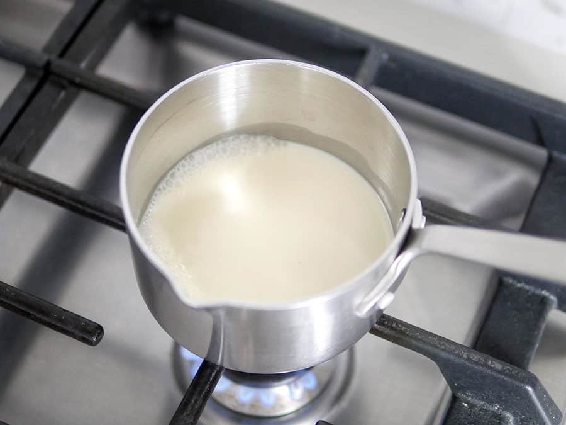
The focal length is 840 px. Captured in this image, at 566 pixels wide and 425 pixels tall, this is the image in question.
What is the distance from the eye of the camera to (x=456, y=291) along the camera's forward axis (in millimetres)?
541

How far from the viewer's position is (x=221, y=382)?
497 mm

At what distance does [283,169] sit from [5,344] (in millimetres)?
200

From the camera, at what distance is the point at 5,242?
21.4 inches

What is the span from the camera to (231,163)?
0.50 metres

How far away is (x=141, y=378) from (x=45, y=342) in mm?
63

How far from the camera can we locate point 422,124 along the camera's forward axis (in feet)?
2.03

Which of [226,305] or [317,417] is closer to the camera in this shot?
[226,305]

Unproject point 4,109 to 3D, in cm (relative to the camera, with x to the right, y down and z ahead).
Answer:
(-18, -7, 54)

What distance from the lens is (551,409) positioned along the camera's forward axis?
46cm

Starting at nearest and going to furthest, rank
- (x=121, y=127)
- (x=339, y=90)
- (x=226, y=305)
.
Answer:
(x=226, y=305)
(x=339, y=90)
(x=121, y=127)

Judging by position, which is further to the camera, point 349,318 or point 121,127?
point 121,127

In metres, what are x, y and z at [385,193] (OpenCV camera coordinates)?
(0.06, -0.01, 0.47)

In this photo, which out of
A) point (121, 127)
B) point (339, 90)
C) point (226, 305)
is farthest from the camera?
point (121, 127)

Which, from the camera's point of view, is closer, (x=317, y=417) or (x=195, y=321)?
(x=195, y=321)

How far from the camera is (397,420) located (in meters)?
0.50

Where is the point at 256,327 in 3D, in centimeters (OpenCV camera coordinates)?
(-1, 5, 37)

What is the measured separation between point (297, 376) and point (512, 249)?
0.18 m

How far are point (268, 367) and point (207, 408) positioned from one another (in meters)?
0.10

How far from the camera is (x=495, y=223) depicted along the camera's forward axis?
1.71 ft

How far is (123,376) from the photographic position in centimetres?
50

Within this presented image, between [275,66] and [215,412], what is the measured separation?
0.20 meters

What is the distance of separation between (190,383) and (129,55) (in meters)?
0.28
